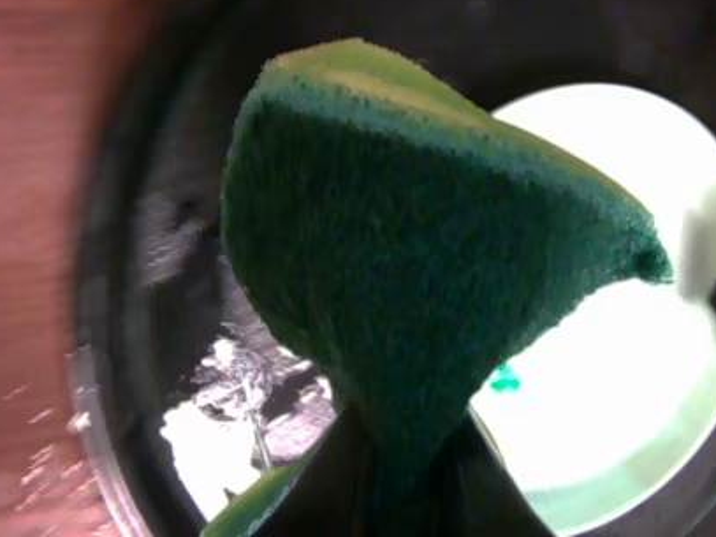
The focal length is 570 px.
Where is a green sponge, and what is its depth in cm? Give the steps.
Position in the image: (426, 235)
Edge pixels: (289, 55), (520, 349)
Apparent size = √((520 − 289)² + (349 − 55)²) = 374 px
Real size ≈ 5.4 cm
Depth = focal length × real size ÷ apparent size = 570 × 5.4 ÷ 374 = 8.2 cm
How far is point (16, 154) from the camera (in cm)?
17.4
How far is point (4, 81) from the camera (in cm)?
17.0
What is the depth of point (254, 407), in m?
0.208
